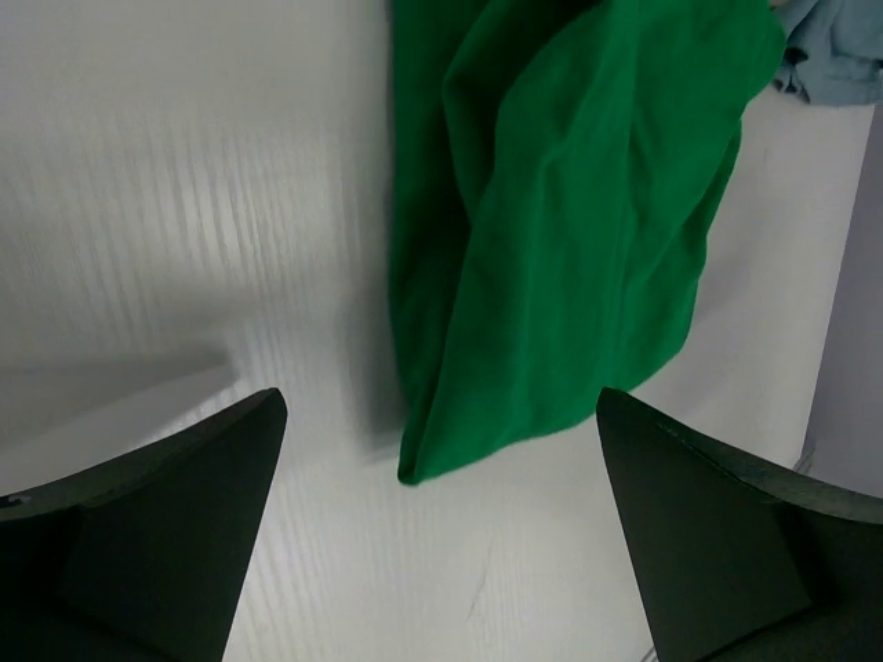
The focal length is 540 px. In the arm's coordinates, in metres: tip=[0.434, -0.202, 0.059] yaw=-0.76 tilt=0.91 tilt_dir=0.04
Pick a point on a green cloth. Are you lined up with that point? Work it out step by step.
Green cloth: pixel (569, 127)
Where the gripper would land if lowered straight down: (350, 363)
Gap right in the image ≈ 0.041 m
Gap up in the image ≈ 0.072 m
Image right, in the arm's axes = (cos(yaw), sin(yaw)) = (cos(-0.76), sin(-0.76)) = (0.725, -0.689)
Image up, in the arm's axes = (-sin(yaw), cos(yaw)) = (0.689, 0.725)
Move = gap right · image right + gap up · image up = 0.041 · (0.725, -0.689) + 0.072 · (0.689, 0.725) = (0.079, 0.024) m
Goal = tip + move = (0.434, -0.202) + (0.079, 0.024) = (0.513, -0.178) m
Length of the move = √(0.079² + 0.024²) = 0.083 m
Lined up (within 0.02 m)? 0.083 ≥ 0.02, so no
